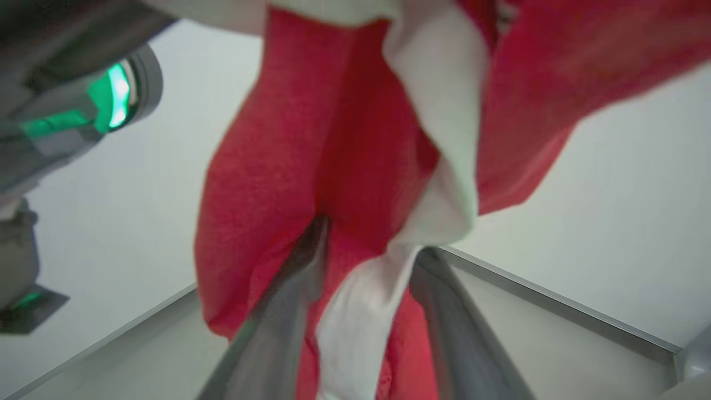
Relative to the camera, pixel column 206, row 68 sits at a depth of 45.5 centimetres.
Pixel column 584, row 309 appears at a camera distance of 61.6 centimetres.
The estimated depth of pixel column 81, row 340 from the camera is 44.4 centimetres.
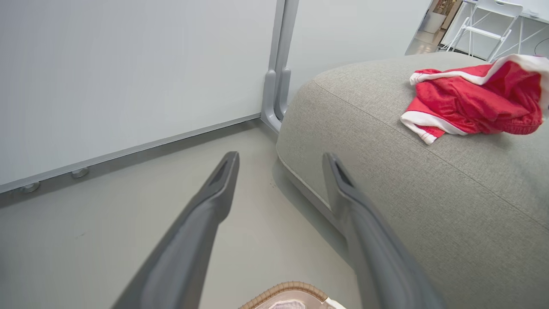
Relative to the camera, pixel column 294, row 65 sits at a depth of 76.8 centimetres.
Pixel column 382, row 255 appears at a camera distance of 6.5 centimetres.
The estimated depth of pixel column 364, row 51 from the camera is 96.4 centimetres.
